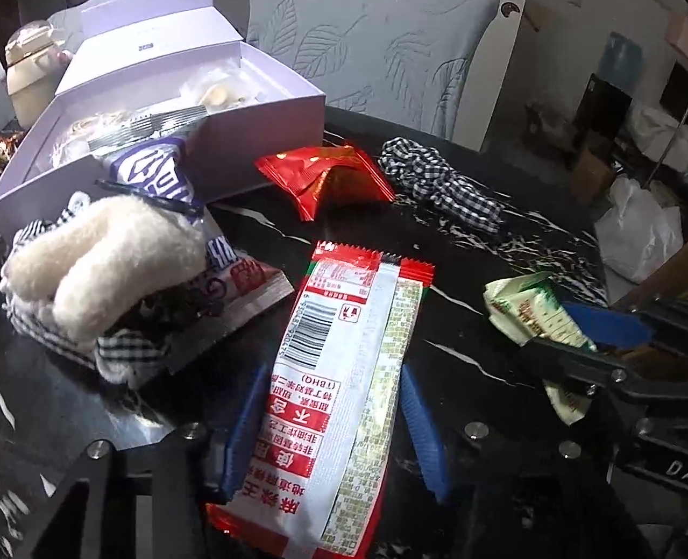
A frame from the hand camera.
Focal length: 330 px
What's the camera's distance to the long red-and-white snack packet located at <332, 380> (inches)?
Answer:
4.8
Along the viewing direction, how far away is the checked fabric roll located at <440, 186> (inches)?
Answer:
7.5
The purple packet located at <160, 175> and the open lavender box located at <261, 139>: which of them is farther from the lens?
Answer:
open lavender box
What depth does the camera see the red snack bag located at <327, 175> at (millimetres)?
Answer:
170
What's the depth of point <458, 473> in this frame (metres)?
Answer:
0.109
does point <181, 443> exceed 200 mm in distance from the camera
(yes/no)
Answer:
no
